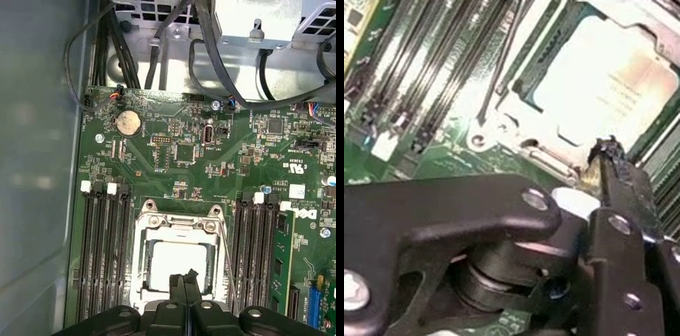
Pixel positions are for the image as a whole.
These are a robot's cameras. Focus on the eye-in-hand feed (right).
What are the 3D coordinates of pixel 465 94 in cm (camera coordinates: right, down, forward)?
(-1.7, -2.8, 22.3)

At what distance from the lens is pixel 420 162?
0.240 metres

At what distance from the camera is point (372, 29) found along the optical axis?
7.63 inches

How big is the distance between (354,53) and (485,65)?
0.049m

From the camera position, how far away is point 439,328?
0.108 m

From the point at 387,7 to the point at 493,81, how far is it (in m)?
0.045

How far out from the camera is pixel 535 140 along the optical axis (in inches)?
8.85

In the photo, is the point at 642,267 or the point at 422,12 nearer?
the point at 642,267

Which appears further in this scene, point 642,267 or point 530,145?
point 530,145

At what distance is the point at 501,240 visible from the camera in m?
0.109

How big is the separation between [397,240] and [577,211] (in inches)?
2.29

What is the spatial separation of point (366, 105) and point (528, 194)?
0.120 meters

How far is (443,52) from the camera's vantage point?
216 millimetres

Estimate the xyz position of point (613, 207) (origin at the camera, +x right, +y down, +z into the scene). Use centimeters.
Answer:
(2.5, 1.0, 13.8)

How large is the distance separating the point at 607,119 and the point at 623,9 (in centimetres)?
4.0

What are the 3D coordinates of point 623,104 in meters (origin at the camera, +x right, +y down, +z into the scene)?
(0.042, -0.024, 0.212)

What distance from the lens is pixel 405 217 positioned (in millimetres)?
94

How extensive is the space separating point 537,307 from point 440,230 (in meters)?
0.032

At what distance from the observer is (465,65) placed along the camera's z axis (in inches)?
8.59

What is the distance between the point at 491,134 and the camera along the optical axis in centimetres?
22.7
